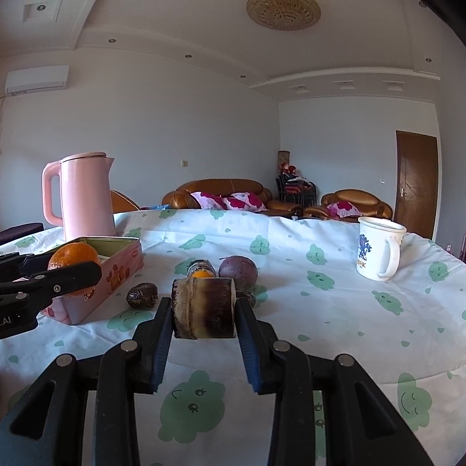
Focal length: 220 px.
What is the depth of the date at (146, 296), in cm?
26.1
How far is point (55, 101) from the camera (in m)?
1.691
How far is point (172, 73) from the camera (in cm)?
249.5
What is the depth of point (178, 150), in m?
2.912
